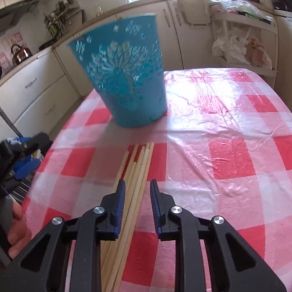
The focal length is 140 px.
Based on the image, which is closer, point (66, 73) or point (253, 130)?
point (253, 130)

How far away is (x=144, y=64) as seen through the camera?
14.8cm

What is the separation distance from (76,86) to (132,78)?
4.782 ft

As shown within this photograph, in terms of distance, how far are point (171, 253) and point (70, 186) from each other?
161 millimetres

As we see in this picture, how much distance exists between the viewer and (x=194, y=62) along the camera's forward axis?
0.809 metres

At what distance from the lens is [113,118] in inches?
10.15

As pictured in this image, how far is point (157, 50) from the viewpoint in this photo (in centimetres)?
15.2

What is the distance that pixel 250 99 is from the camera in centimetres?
20.1

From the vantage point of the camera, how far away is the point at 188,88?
10.55 inches

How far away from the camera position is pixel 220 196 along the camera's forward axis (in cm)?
12.2

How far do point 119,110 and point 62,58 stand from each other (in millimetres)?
1406

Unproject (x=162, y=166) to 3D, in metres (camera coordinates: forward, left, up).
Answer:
(0.166, -0.021, -0.024)

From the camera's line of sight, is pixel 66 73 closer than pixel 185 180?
No

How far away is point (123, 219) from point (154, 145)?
0.347 feet

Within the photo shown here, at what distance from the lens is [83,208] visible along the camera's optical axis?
0.486ft

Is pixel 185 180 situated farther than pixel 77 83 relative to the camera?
No

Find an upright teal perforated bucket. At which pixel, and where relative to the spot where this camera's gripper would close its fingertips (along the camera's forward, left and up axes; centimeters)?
(123, 76), offset (2.3, 1.9, 12.5)

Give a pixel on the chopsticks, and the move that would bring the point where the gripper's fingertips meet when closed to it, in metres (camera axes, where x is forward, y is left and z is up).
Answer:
[137, 170], offset (0.040, 0.004, 0.010)

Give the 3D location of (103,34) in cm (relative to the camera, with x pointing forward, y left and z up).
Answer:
(10.4, 4.1, 11.7)
